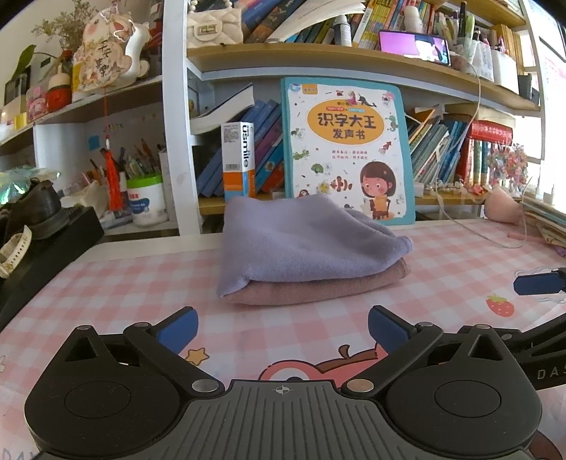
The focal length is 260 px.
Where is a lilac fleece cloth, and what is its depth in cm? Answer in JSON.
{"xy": [304, 244], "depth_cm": 25.2}
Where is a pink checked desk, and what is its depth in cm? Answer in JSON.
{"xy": [124, 294], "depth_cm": 26.7}
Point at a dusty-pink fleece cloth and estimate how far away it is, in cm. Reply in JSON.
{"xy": [318, 288], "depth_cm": 24.1}
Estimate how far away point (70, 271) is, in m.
0.32
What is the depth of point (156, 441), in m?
0.04
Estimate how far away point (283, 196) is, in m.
0.46
